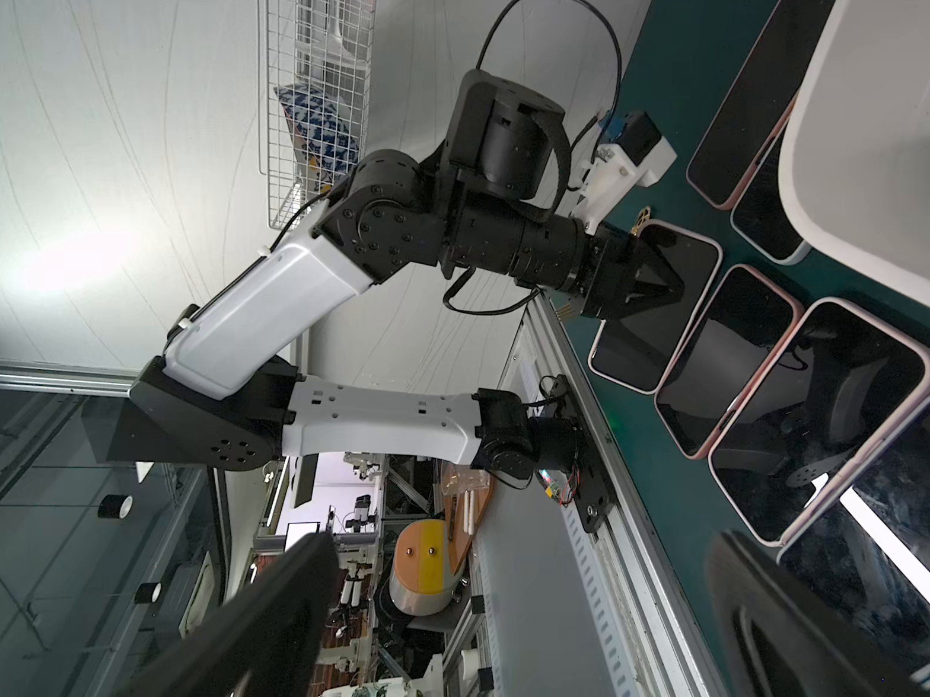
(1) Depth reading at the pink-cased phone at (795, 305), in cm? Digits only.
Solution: 27.9
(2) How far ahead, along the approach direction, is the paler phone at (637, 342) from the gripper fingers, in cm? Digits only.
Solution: 32.6
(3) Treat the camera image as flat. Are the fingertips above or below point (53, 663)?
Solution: above
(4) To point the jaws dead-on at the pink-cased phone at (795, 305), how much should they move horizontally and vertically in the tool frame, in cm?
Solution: 19.6 right / 2.1 down
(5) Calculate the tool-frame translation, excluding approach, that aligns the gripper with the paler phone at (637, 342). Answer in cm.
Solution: 13.6 right / 11.6 down
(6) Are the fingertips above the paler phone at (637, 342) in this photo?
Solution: no
